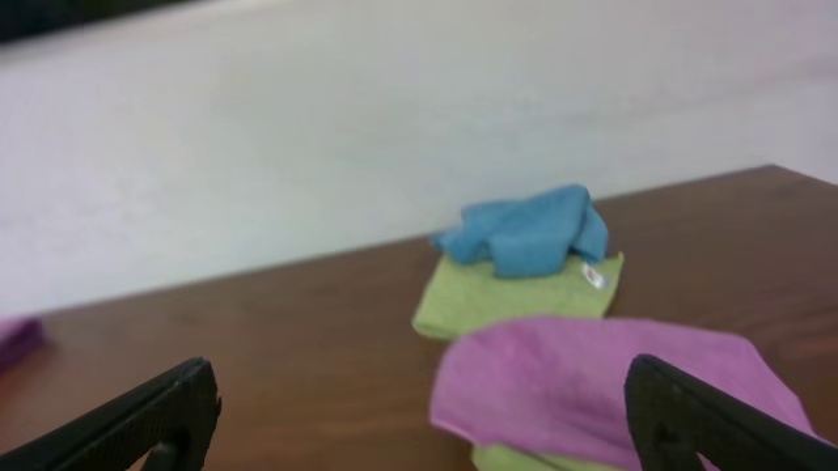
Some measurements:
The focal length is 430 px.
Input: please estimate depth for the blue cloth seen at x=521, y=234
(Unit: inches) Format: JSON
Output: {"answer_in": 19.3}
Input: What's the distance from the claw tips to the purple cloth seen at x=530, y=377 (inches)? Format: JSON
Output: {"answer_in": 10.4}
Input: Looking down the gripper's axis, how far ahead of the tips is the small white tag (inches)? Format: JSON
Output: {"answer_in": 12.8}
Input: Say whether the arm needs to shift left or right to align with the blue cloth seen at x=521, y=234. Format: JSON
Output: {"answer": "right"}
